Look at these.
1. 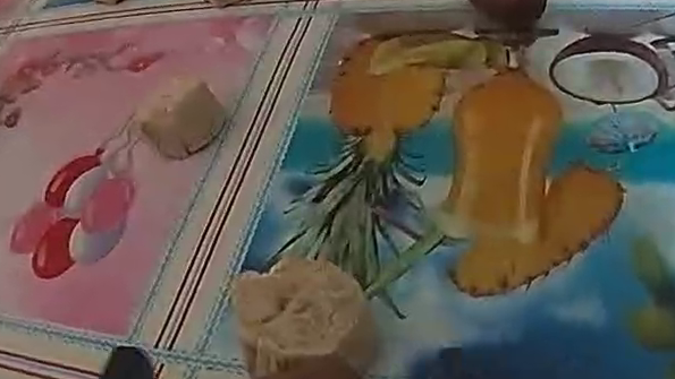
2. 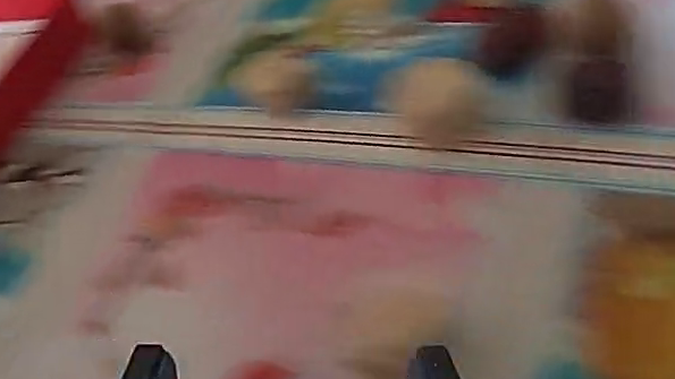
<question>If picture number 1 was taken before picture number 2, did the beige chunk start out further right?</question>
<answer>No</answer>
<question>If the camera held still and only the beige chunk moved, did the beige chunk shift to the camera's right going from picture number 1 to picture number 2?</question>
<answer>Yes</answer>
